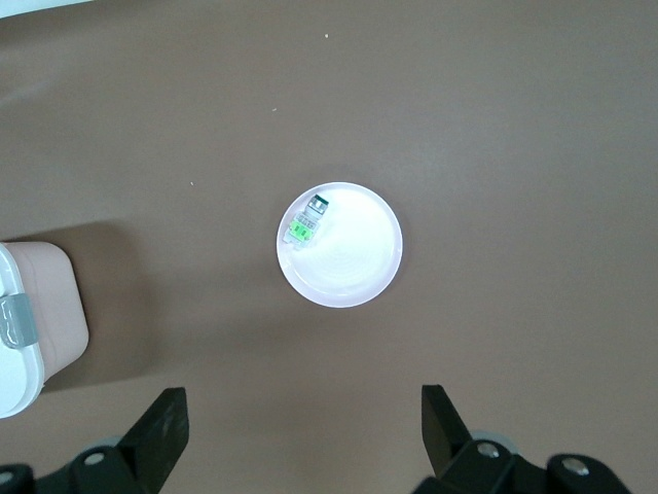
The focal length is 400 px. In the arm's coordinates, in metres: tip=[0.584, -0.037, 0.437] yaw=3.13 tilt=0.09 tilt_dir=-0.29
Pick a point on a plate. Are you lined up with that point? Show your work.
Plate: pixel (348, 262)
Spot straight below the gripper: (347, 261)
Gap right in the picture ≈ 0.001 m
Gap up in the picture ≈ -0.002 m
Picture right, in the arm's axes = (cos(yaw), sin(yaw)) = (cos(3.13), sin(3.13)) = (-1.000, 0.012)
Picture up, in the arm's axes = (-sin(yaw), cos(yaw)) = (-0.012, -1.000)
Move = gap right * picture right + gap up * picture up = 0.001 * (-1.000, 0.012) + (-0.002) * (-0.012, -1.000) = (-0.001, 0.002) m
Goal = tip + move = (0.584, -0.037) + (-0.001, 0.002) = (0.583, -0.035) m
Distance to move = sqrt((-0.001)^2 + 0.002^2) = 0.002 m
Lined up (within 0.02 m)? 0.002 < 0.02, so yes
